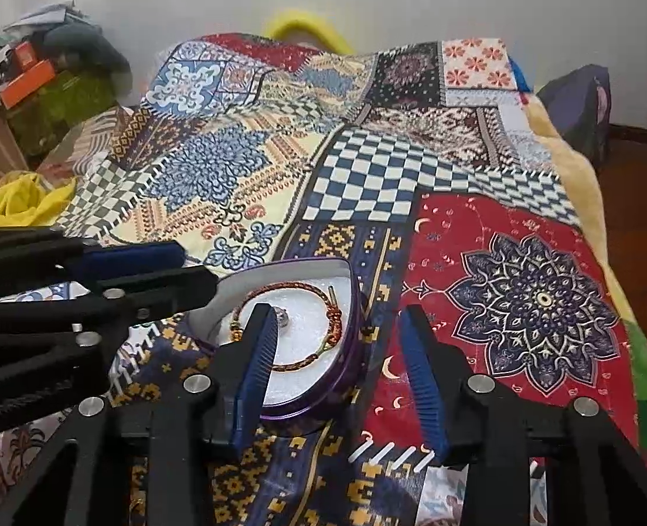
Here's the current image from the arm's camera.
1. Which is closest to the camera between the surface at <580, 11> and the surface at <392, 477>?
surface at <392, 477>
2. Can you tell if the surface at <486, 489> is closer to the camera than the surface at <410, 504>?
yes
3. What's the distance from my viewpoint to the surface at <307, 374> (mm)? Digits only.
172
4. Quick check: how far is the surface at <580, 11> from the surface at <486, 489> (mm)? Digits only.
1563
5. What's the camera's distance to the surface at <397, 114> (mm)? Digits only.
532
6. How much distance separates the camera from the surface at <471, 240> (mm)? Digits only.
236
